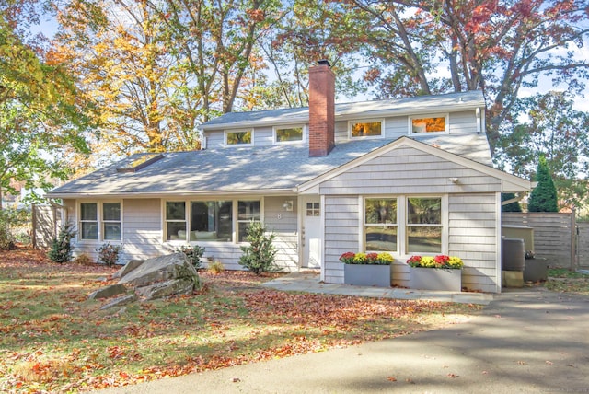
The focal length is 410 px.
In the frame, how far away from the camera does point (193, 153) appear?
1608cm

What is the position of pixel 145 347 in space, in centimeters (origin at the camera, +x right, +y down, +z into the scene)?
(-181, 183, 504)

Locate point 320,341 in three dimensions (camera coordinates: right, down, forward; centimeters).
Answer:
(34, 185, 531)

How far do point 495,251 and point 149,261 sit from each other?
7360 millimetres

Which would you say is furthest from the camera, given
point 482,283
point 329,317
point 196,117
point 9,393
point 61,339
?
point 196,117

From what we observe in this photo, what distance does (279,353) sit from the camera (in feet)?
15.8

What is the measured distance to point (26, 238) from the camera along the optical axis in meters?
18.0

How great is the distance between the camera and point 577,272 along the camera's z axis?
441 inches

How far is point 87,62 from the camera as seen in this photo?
21281mm

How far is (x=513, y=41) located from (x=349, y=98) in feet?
32.4

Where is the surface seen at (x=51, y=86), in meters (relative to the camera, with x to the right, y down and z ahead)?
(-3.86, -1.75, 6.57)

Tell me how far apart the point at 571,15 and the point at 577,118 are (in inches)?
205

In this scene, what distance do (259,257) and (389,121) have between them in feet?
21.6

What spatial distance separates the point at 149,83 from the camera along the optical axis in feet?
74.8

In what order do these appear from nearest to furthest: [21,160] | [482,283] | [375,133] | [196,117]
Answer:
[482,283] < [375,133] < [21,160] < [196,117]

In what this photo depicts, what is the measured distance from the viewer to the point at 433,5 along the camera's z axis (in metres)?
18.5

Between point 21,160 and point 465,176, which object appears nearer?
point 465,176

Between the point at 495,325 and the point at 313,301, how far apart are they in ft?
10.1

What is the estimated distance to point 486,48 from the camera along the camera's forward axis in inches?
739

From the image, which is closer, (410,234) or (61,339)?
(61,339)

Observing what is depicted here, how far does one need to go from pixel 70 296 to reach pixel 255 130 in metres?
9.29

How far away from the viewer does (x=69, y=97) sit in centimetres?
876
